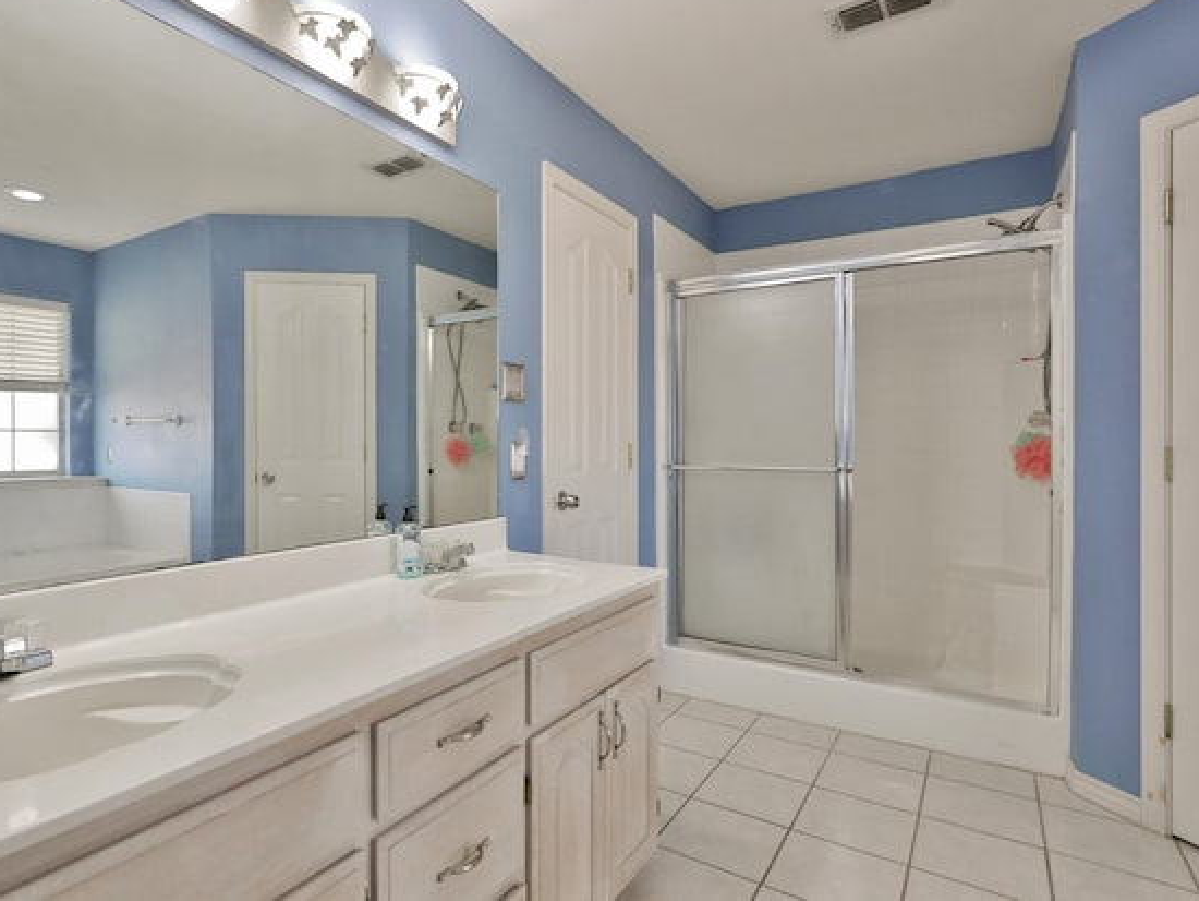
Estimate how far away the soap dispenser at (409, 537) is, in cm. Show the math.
Edge pixels: (409, 505), (409, 578)
Physical size ≈ 18.4 cm
Size in the image = 578 - 505 = 73 px
Focal length ≈ 660 px
Depth = focal length × physical size / size in the image = 660 × 18.4 / 73 = 166.4 cm
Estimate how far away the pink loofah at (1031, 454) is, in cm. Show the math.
Edge pixels: (1031, 432), (1031, 480)
Physical size ≈ 18.0 cm
Size in the image = 480 - 432 = 48 px
Depth = focal length × physical size / size in the image = 660 × 18.0 / 48 = 247.5 cm
